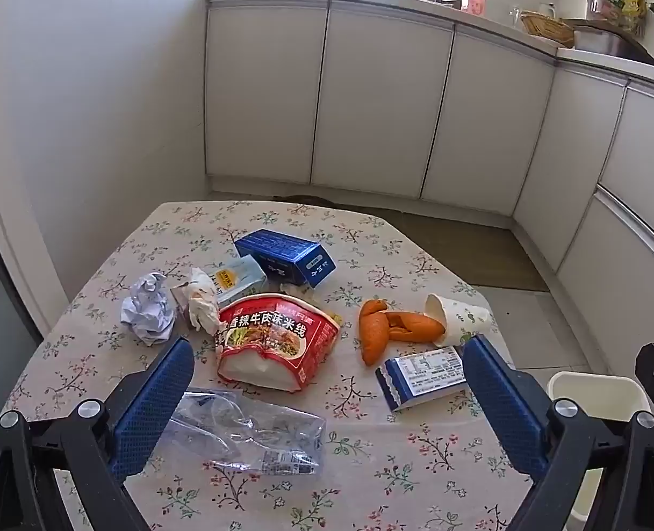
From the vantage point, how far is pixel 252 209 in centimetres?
59.4

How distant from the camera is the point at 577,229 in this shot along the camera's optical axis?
0.759 metres

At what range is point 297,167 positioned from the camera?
1.128 m

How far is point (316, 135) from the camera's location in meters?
1.046

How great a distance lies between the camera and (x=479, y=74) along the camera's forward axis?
2.845ft

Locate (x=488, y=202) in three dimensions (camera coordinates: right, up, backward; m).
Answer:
(0.618, 0.233, -1.145)

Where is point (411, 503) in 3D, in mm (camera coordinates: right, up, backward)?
(76, -219, -239)

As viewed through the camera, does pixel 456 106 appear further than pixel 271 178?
No

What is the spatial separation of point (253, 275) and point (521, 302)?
83.8cm

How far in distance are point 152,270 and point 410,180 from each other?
928 millimetres

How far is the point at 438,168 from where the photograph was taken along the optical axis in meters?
1.085

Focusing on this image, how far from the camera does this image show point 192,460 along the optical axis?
0.251 m

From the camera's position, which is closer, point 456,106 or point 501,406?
point 501,406

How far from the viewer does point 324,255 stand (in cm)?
43.4

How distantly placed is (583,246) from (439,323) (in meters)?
0.686

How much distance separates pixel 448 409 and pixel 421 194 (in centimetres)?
95.1

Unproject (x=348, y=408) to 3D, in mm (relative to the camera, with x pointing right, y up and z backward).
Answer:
(22, -148, -321)

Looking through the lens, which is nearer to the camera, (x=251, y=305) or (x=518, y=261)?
(x=251, y=305)

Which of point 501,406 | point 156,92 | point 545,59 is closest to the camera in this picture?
point 501,406

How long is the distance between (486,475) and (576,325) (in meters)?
0.761

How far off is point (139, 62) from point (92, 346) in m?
0.648

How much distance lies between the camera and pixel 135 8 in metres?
0.474

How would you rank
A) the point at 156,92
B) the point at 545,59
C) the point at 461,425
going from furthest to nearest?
the point at 545,59
the point at 156,92
the point at 461,425
